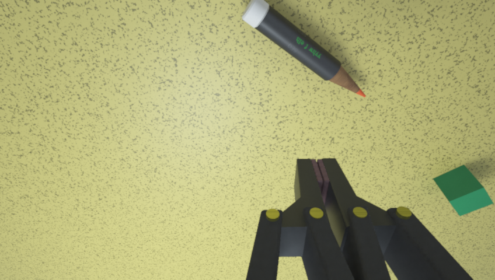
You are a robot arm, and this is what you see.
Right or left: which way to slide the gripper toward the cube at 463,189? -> Right
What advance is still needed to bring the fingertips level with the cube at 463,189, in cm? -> About 6.8 centimeters
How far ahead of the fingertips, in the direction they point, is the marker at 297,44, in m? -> About 0.072 meters
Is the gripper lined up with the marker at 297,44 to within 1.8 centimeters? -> No
